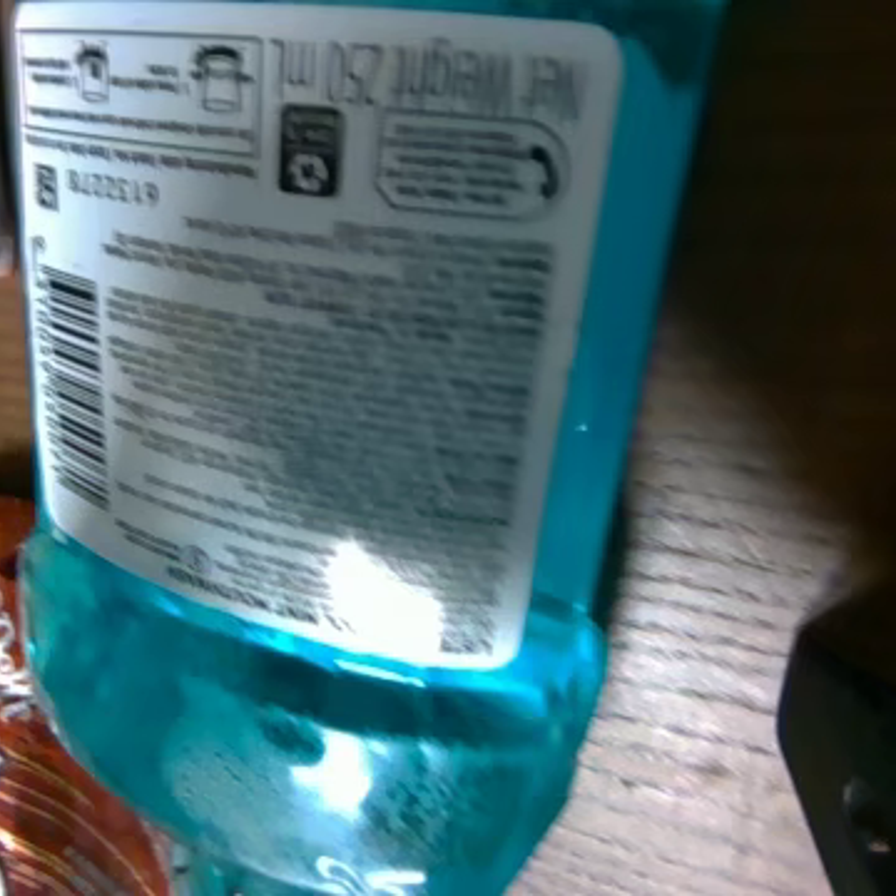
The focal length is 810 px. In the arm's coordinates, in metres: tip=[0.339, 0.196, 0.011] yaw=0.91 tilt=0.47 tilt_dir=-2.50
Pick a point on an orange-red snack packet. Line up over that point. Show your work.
Orange-red snack packet: at (65, 837)
Going straight down, the gripper lands at: (364, 741)
Error right in the image ≈ -0.058 m
Error up in the image ≈ -0.043 m
Image right, in the arm's axes = (cos(yaw), sin(yaw)) = (cos(0.91), sin(0.91)) = (0.614, 0.790)
Image up, in the arm's axes = (-sin(yaw), cos(yaw)) = (-0.790, 0.614)
Move = error right × image right + error up × image up = -0.058 × (0.614, 0.790) + (-0.043) × (-0.790, 0.614) = (-0.002, -0.072) m
Goal = tip + move = (0.339, 0.196) + (-0.002, -0.072) = (0.337, 0.124) m
Distance to move = √((-0.002)² + (-0.072)²) = 0.072 m
Lined up before moving (within 0.02 m)? 0.072 ≥ 0.02, so no
